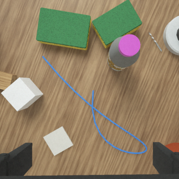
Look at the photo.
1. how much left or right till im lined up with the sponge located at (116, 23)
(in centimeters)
4 cm right
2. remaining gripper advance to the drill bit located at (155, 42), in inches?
10 in
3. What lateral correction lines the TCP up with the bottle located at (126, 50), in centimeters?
4 cm right
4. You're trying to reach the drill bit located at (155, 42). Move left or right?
right
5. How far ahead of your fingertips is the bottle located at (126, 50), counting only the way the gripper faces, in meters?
0.09 m
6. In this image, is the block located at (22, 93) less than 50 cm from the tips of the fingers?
yes
